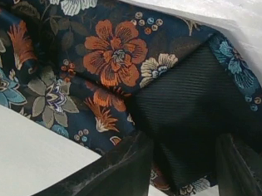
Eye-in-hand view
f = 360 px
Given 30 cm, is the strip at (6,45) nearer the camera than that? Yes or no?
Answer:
Yes
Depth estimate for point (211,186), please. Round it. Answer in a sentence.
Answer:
I'd estimate 15 cm.
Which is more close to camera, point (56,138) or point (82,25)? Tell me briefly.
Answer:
Point (82,25).
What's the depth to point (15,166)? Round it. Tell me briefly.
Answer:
Roughly 23 cm.
